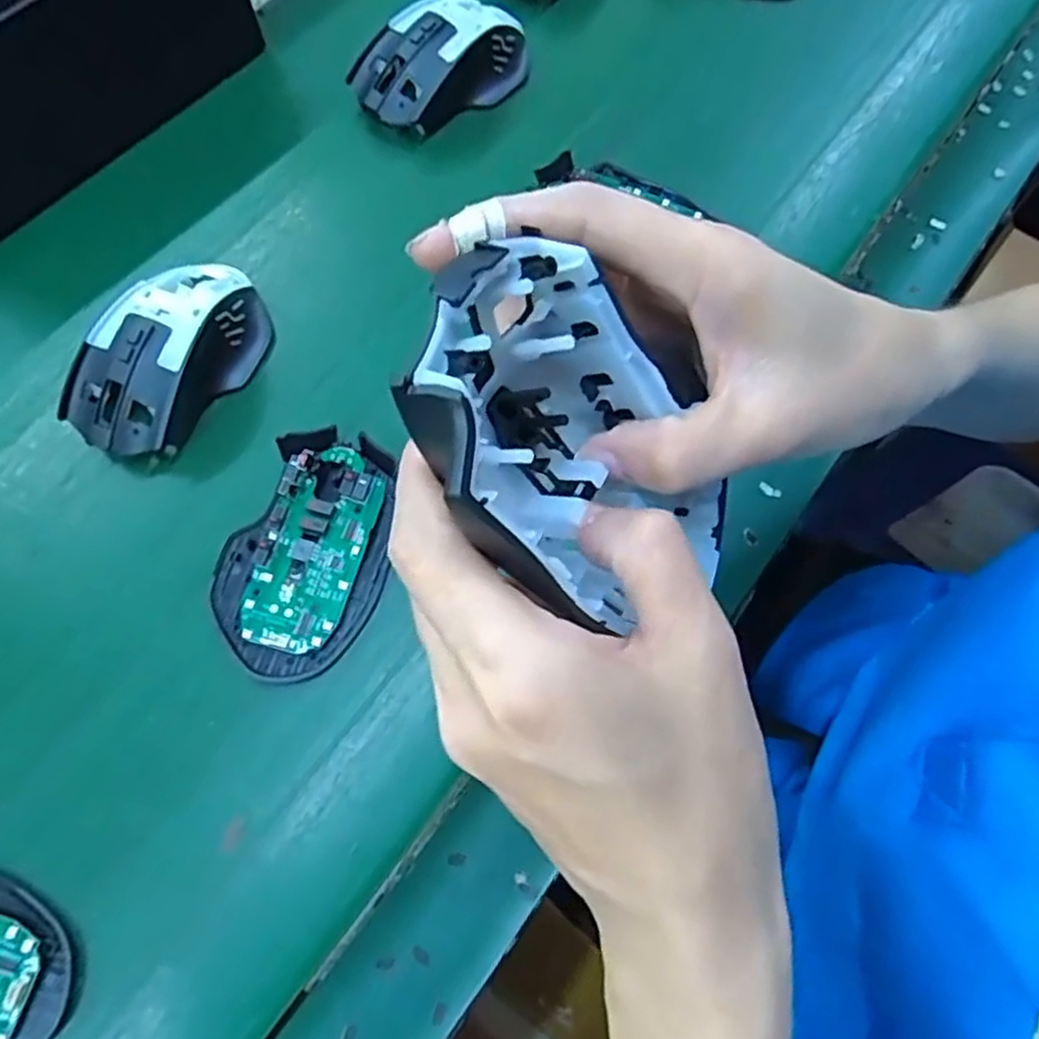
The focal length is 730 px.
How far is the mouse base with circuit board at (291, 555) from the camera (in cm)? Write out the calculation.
Opposite edges: (370, 440), (252, 674)
Physical size ≈ 12.0 cm
Size in pixels = √((370 − 252)² + (674 − 440)²) = 262 px
Depth = focal length × physical size ÷ size in pixels = 730 × 12.0 ÷ 262 = 33.4 cm
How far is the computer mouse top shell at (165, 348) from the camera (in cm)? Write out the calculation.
Opposite edges: (82, 437), (247, 276)
Physical size ≈ 11.5 cm
Size in pixels = √((247 − 82)² + (437 − 276)²) = 231 px
Depth = focal length × physical size ÷ size in pixels = 730 × 11.5 ÷ 231 = 36.3 cm
